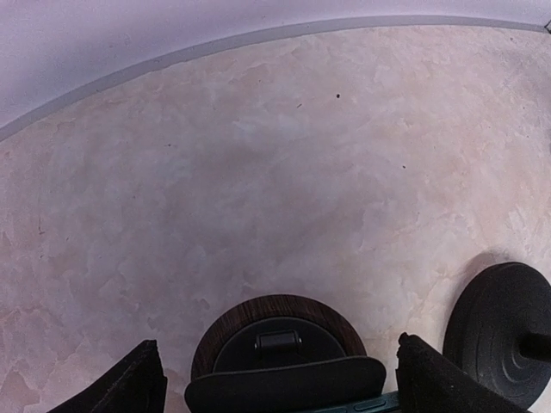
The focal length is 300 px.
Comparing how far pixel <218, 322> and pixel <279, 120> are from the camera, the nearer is pixel <218, 322>.
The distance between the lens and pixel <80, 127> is 18.1 cm.
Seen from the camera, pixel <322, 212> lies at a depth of 17.4 cm.
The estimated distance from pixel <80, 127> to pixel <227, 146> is 11.2 cm.
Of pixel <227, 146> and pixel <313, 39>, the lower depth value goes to pixel <227, 146>.
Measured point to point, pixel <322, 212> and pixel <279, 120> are 6.6 cm apart.
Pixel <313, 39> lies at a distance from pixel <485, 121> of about 16.1 cm.
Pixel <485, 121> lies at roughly 20.9 cm from the camera.
